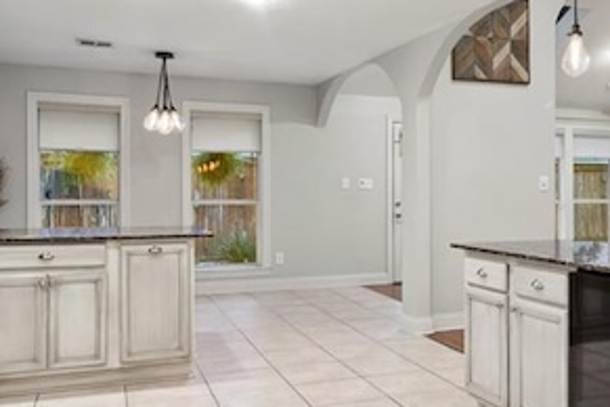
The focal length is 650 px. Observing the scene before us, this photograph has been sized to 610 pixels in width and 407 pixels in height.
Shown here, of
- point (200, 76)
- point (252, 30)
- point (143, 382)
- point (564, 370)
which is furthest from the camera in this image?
point (200, 76)

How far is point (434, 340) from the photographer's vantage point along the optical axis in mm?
5021

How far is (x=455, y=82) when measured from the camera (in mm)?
5385

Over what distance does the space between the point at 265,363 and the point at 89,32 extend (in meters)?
2.96

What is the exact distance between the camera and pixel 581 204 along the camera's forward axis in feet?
27.8

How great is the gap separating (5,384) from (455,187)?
11.5 ft

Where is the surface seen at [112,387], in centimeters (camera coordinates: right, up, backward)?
(-117, -113, -418)

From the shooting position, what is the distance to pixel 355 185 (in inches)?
309

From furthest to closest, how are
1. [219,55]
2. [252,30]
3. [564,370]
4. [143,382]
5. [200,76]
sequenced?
[200,76]
[219,55]
[252,30]
[143,382]
[564,370]

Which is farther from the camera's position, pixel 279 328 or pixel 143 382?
pixel 279 328

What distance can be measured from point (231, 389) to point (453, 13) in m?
2.89

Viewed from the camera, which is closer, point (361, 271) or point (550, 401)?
point (550, 401)

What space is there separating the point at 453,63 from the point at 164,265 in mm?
2883

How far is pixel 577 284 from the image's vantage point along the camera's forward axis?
2.47 m

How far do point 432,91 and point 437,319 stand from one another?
1.90 m

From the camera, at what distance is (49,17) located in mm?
4963

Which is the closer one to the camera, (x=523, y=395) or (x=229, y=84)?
(x=523, y=395)

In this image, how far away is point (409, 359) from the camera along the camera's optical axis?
4.50 meters

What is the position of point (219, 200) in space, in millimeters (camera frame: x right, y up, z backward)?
(-950, 34, -7615)

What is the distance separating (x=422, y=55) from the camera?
5.08 m

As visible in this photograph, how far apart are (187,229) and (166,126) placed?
149 cm

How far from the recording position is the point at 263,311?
6.44 metres

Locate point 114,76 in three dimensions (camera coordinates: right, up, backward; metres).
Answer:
(-1.95, 1.33, -7.10)
